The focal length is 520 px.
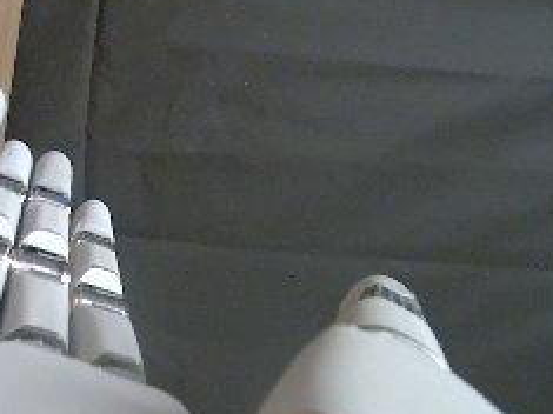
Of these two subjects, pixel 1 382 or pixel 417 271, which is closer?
pixel 1 382

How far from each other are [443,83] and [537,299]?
10.63 inches

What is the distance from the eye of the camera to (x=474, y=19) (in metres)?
0.686

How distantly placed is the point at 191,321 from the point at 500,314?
36.9cm

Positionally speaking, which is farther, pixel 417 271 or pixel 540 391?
pixel 540 391

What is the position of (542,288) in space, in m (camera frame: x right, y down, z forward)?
(0.293, 0.091, 0.757)

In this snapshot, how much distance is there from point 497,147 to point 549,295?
0.181m

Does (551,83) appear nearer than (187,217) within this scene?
No

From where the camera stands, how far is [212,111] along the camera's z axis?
23.79 inches

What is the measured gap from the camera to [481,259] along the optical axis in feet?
2.387

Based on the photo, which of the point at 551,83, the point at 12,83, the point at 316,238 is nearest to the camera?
the point at 12,83

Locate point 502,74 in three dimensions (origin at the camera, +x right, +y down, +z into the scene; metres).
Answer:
(0.232, -0.136, 0.705)

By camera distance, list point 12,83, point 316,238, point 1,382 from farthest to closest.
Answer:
point 316,238
point 12,83
point 1,382

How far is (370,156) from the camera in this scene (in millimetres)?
668

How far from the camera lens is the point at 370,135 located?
66.5 centimetres

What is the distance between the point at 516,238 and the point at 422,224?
114 mm

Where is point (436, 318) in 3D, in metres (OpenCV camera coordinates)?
(0.175, 0.125, 0.720)

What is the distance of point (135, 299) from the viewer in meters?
0.603

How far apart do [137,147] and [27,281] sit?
0.491 metres

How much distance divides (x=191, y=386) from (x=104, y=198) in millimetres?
240

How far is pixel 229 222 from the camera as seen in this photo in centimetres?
62.6

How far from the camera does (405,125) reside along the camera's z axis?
2.220 feet

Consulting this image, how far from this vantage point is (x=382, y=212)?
0.681m
